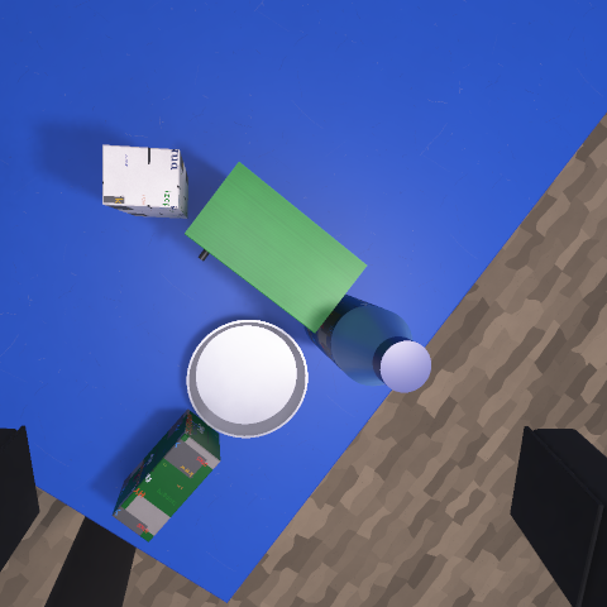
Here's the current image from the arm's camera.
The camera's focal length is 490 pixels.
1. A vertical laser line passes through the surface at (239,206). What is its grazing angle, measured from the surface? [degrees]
90 deg
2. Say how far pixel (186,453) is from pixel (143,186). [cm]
20.9 centimeters
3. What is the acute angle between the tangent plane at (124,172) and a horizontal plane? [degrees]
0 deg
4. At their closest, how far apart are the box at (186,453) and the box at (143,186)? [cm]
16.7 centimeters
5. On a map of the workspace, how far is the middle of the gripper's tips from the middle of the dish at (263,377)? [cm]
8.3 centimeters
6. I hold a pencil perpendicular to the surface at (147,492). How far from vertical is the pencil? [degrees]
0 deg
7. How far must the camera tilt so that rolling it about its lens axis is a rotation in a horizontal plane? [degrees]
13 deg
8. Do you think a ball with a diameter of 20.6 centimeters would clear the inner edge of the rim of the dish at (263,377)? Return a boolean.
false
